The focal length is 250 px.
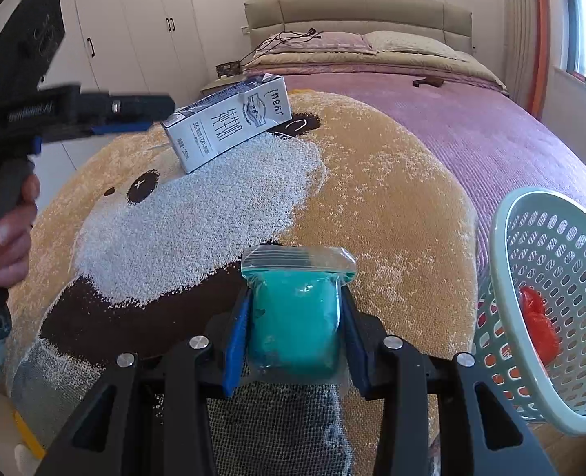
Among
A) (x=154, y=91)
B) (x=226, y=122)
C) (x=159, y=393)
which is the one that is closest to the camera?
(x=159, y=393)

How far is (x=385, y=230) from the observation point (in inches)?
5.86

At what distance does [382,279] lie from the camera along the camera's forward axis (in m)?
0.129

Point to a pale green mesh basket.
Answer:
(562,308)

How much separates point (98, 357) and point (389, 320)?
0.183 m

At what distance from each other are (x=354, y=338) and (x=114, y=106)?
0.524 ft

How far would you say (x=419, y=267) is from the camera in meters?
0.128

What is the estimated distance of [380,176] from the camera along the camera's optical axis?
181 mm

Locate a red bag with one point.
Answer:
(538, 324)

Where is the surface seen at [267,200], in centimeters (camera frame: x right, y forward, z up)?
(-1.9, 18.5, 2.8)

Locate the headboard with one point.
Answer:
(354, 11)

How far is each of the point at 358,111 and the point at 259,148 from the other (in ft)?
0.411

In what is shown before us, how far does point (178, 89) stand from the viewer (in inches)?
61.50

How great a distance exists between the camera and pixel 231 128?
9.16 inches

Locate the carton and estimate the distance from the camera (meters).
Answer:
[232, 125], 0.231 meters

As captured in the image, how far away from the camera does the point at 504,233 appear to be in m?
0.151

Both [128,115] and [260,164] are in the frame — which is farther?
[260,164]

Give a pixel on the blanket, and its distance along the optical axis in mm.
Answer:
[379, 214], 158 mm

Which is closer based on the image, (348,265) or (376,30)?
(348,265)

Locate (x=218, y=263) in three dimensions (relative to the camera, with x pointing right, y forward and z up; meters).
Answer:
(-0.047, 0.155, -0.016)

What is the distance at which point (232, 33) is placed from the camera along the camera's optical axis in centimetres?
166.6

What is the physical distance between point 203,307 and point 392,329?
0.103 meters
